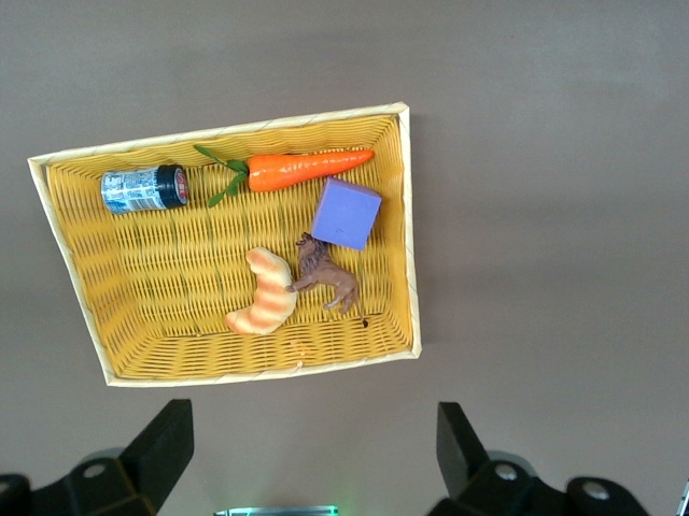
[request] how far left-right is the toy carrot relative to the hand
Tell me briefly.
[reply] Approximately 2.8 inches left.
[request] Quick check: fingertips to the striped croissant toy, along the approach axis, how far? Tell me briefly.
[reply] Looks like 13.4 inches.
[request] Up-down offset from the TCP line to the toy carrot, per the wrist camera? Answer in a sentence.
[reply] The toy carrot is 4.7 inches up.
